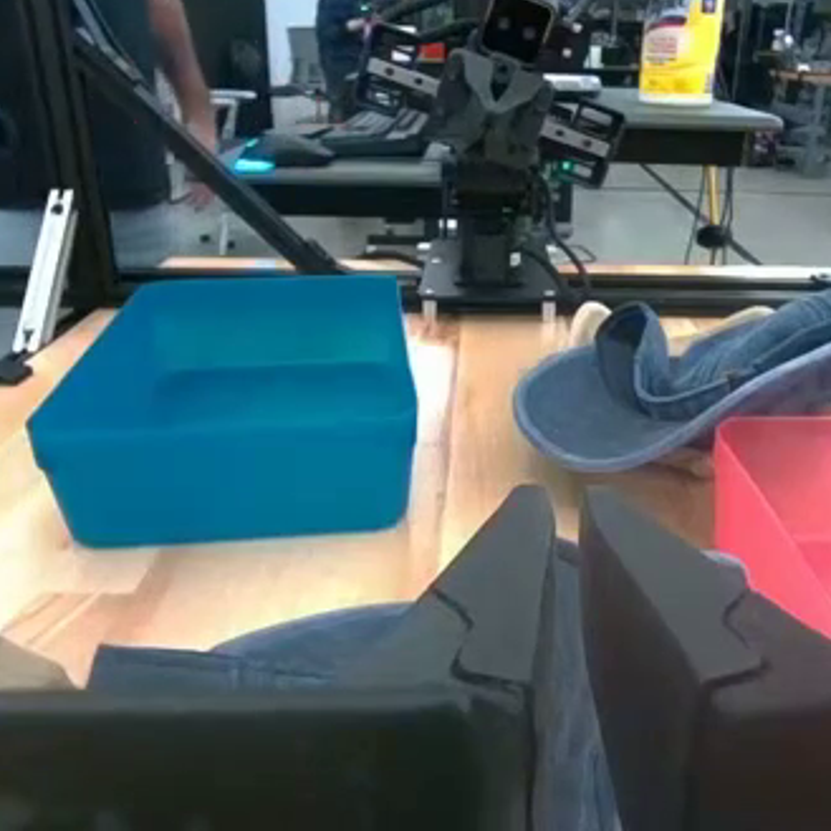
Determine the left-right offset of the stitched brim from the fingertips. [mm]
About 47 mm right, I think.
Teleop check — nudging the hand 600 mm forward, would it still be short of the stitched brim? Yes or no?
No
